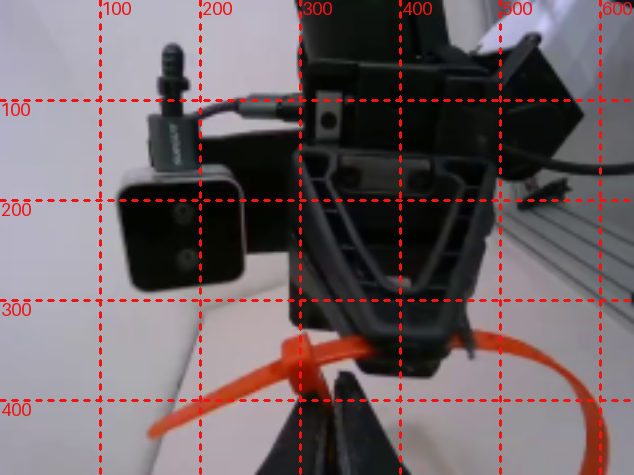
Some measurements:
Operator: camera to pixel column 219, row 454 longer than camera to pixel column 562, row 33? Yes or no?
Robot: yes
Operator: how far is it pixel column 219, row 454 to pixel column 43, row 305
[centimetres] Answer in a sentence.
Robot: The segment joining pixel column 219, row 454 and pixel column 43, row 305 has a length of 30.4 centimeters.
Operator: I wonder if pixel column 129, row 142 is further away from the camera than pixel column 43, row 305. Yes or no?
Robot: yes
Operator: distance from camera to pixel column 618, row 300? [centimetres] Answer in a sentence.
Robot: Pixel column 618, row 300 sits 53.3 centimeters from the camera.
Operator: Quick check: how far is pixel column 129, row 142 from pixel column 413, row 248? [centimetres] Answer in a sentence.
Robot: distance from pixel column 129, row 142 to pixel column 413, row 248 is roughly 82.6 centimeters
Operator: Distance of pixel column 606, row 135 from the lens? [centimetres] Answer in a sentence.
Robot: In this image, the depth of pixel column 606, row 135 is roughly 84.8 centimeters.
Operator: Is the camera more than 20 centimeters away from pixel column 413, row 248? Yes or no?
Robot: no
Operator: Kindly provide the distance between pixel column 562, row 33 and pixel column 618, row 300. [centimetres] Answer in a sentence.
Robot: Pixel column 562, row 33 and pixel column 618, row 300 are 44.8 centimeters apart.
